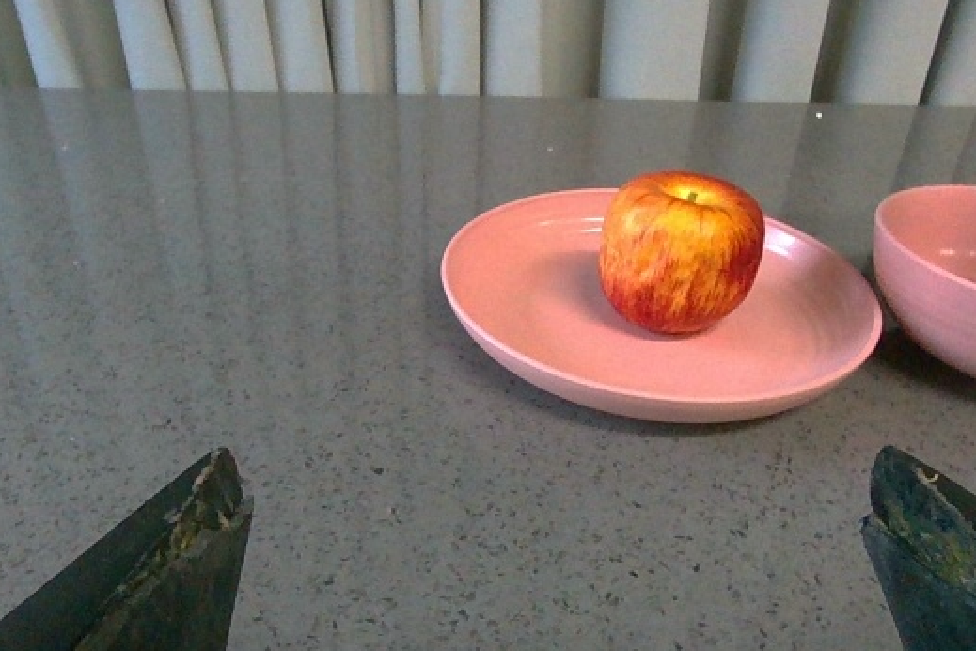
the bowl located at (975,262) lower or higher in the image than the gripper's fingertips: higher
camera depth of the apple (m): 0.30
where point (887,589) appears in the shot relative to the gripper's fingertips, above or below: below
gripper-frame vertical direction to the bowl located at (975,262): down
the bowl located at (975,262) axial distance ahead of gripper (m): 0.25
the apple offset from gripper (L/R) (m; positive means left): -0.07
